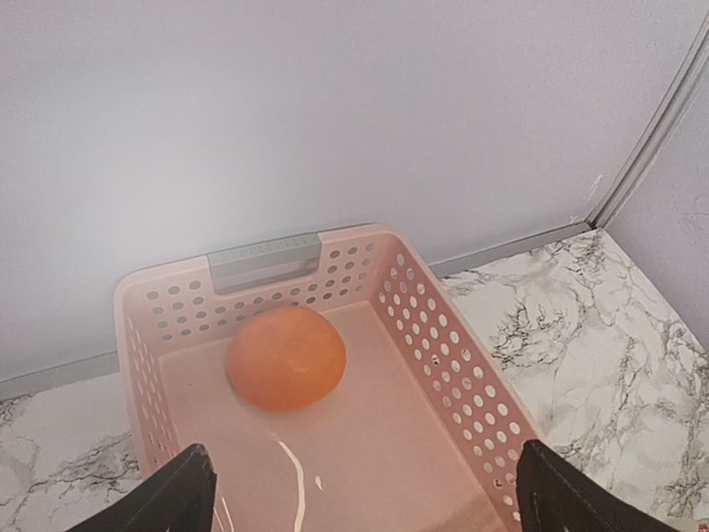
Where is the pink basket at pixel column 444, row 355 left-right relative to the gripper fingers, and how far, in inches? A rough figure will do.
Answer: Right by 2 in.
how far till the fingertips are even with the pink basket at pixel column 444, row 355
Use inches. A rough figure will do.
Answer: 6 in.
